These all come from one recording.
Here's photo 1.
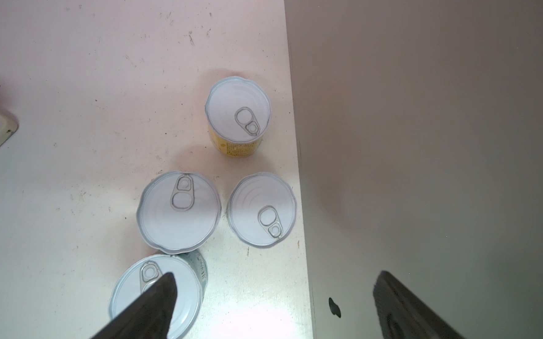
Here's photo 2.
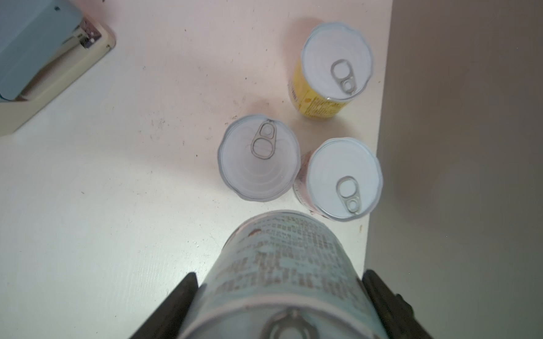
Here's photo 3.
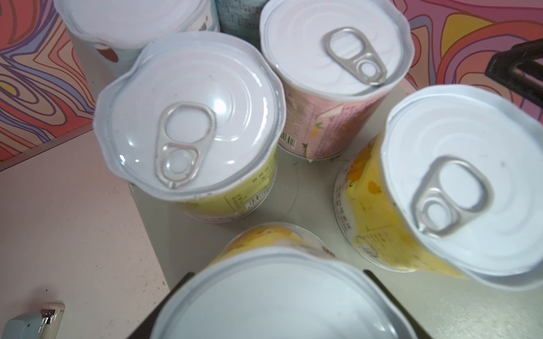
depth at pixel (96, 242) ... 18 inches
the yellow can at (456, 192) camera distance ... 3 inches
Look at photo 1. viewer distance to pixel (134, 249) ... 9 inches
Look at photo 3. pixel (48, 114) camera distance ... 20 inches
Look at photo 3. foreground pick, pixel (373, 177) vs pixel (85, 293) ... pixel (373, 177)
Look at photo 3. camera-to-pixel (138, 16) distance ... 4 inches
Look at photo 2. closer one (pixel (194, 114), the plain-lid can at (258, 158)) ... the plain-lid can at (258, 158)
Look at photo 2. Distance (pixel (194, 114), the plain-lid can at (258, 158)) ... 4 inches
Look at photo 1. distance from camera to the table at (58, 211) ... 9 inches
